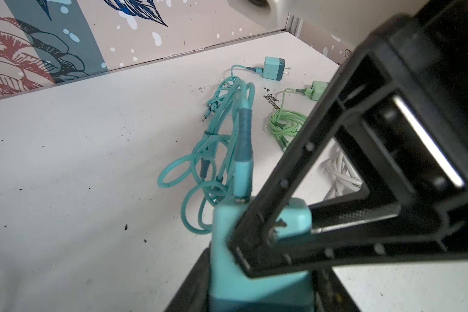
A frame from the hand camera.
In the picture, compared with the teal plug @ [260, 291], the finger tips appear higher.
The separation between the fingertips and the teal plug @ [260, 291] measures 0.019 m.
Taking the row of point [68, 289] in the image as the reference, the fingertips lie above it.
